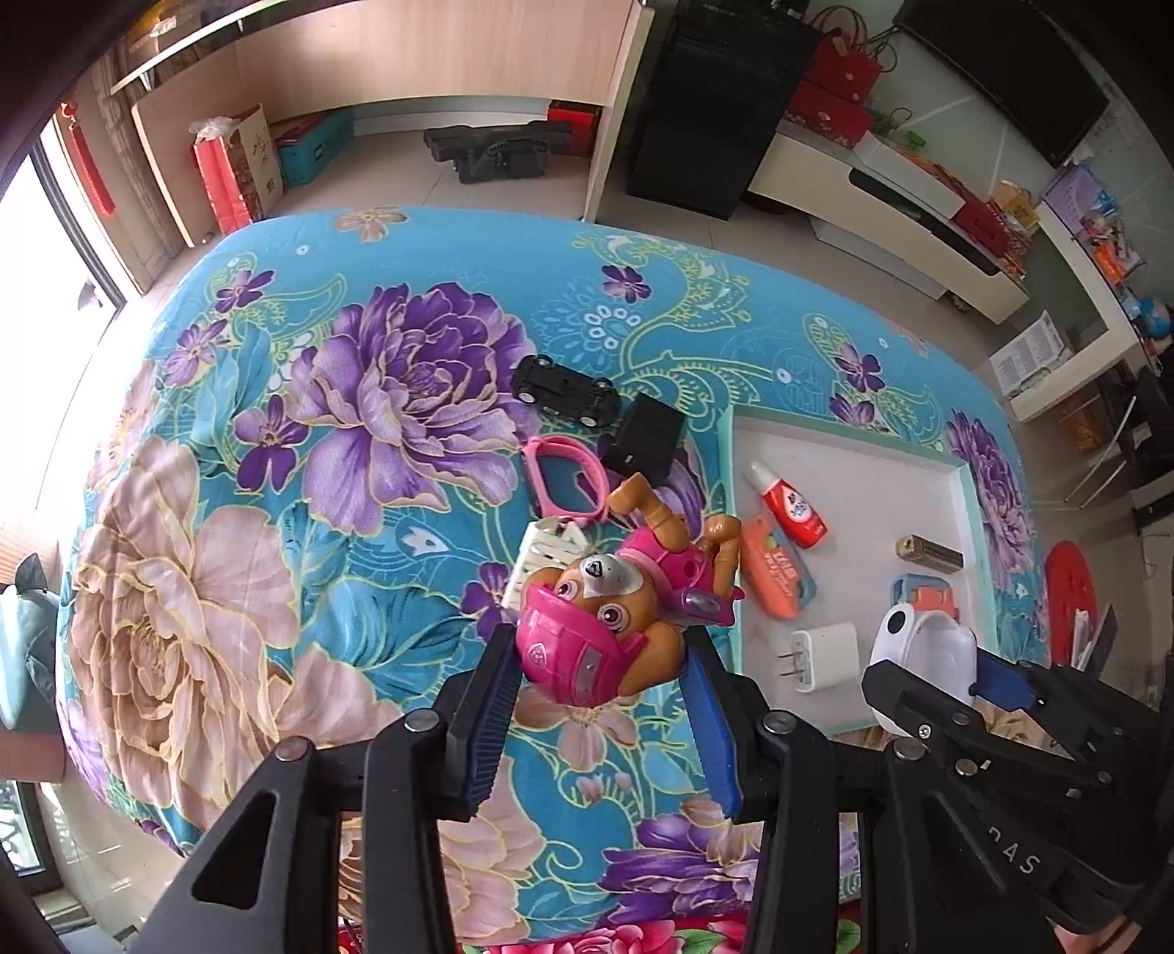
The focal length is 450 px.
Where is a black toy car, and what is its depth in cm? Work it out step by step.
Pixel: (564, 392)
Opposite edges: (514, 371), (618, 411)
Span in the image = sqrt((618 - 514)**2 + (411 - 371)**2) = 111 px
Physical span ~ 7.5 cm
Depth = focal length * physical span / span in the image = 450 * 7.5 / 111 = 30.4 cm
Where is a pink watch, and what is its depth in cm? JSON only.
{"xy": [552, 445], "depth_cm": 28.7}
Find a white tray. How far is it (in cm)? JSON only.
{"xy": [878, 488], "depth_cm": 34.1}
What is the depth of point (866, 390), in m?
0.38
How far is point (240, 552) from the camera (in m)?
0.23
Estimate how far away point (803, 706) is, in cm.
27.1
